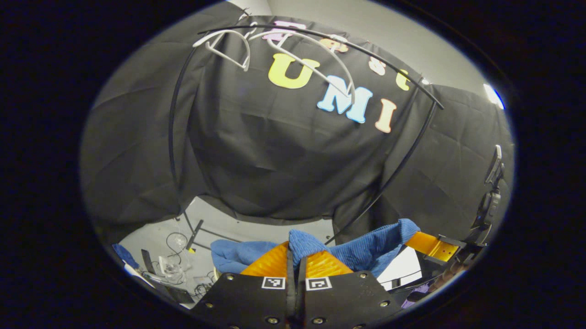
(1) Give the depth of the surface at (299, 173) relative to the camera. (Unit: cm) Leave out the unit.
Solution: 103.6
(2) Has the surface at (287, 85) got more than 180 cm of space between it and the camera?
Solution: No.
(3) What is the distance between the camera and the surface at (252, 204)? (Unit: cm) Leave out the unit.
Solution: 119.6
(4) Kindly provide the distance between the surface at (340, 195) and the surface at (299, 173). (Unit: cm) Leave out the unit.
Solution: 47.3
(5) From the camera, how far is the surface at (333, 196)? (Unit: cm) Leave out the unit.
Solution: 121.0
(6) Say the depth of the surface at (326, 178). (Unit: cm) Leave out the unit.
Solution: 108.0
